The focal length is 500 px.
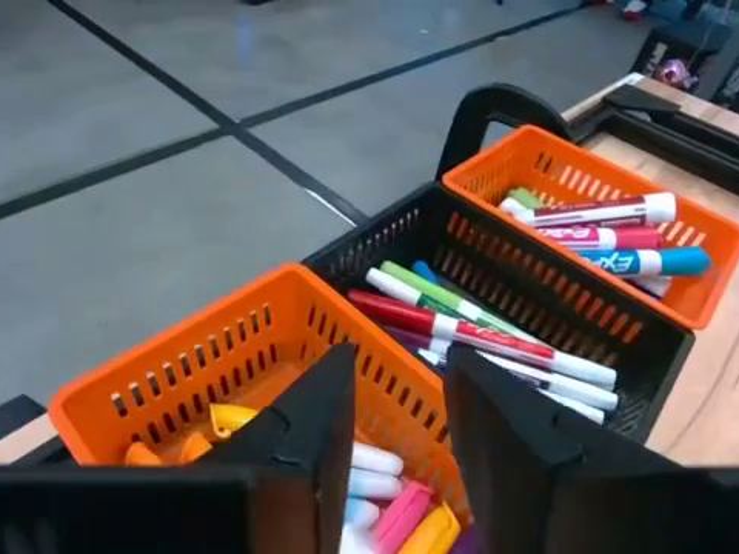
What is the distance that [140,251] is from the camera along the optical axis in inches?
56.80

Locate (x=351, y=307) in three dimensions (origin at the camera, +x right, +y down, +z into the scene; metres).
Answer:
(-0.008, 0.013, 0.213)

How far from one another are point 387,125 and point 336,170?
0.429 metres

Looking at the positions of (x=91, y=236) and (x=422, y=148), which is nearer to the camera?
(x=91, y=236)

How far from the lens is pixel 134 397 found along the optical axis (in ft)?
0.626

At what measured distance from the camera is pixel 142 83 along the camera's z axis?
2.132m

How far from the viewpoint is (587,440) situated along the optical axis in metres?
0.065

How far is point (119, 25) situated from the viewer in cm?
251.5

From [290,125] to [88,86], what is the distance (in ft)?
2.847

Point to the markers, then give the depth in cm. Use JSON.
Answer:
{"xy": [479, 333], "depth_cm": 24.8}

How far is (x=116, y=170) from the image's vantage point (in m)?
1.690

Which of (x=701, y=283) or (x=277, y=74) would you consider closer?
(x=701, y=283)

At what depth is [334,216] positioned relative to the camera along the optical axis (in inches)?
66.13

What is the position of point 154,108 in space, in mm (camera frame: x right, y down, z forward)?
(-874, -686, 2004)

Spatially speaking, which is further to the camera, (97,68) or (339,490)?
(97,68)

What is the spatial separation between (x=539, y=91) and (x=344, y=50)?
41.40 inches

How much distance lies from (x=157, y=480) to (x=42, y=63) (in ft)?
8.920

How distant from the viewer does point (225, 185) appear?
67.40 inches
